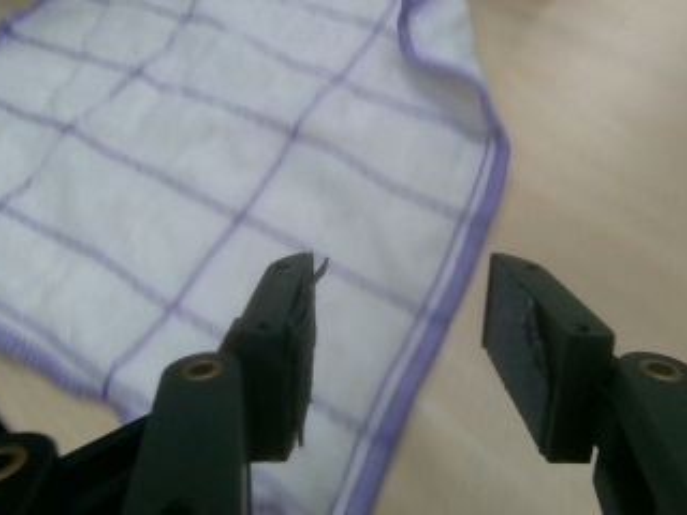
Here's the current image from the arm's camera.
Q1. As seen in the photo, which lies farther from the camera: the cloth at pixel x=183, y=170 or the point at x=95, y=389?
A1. the cloth at pixel x=183, y=170

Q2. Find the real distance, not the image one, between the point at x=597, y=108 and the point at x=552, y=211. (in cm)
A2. 6.7 cm

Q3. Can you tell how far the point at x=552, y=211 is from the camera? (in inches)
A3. 7.3 in

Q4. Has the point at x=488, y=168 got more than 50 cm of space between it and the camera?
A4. no

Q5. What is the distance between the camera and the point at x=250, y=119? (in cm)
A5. 21.5 cm

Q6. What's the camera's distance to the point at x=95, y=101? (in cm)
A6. 22.4 cm

